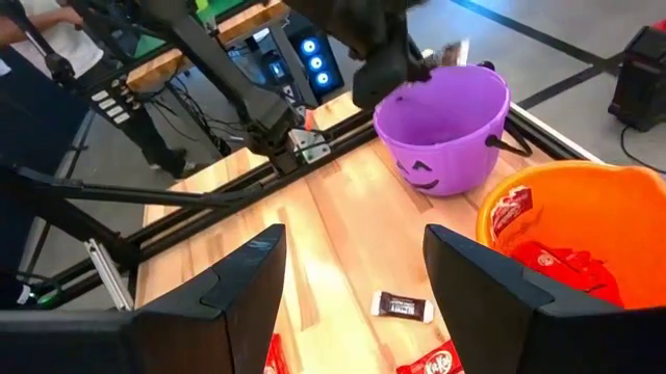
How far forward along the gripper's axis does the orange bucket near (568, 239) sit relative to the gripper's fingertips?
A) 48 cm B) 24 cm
B
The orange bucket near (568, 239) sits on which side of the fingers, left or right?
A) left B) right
B
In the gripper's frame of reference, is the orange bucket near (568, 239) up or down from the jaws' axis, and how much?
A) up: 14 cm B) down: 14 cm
B
